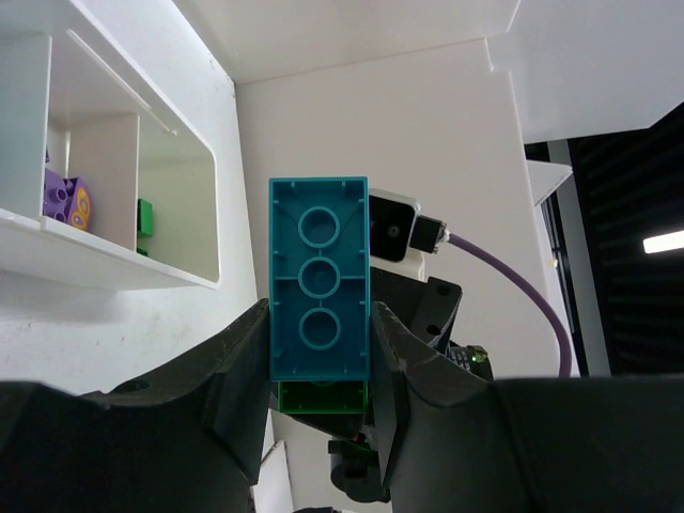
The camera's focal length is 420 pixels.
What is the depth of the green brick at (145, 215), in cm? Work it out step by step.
Physical span ~ 3.4 cm
Edge pixels: (145, 200), (145, 237)
Span in the image = 237 - 200 = 37 px
Distance from the camera = focal length * physical span / span in the image = 420 * 3.4 / 37 = 38.6 cm
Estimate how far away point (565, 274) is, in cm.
349.6
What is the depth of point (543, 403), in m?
0.033
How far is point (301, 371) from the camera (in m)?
0.133
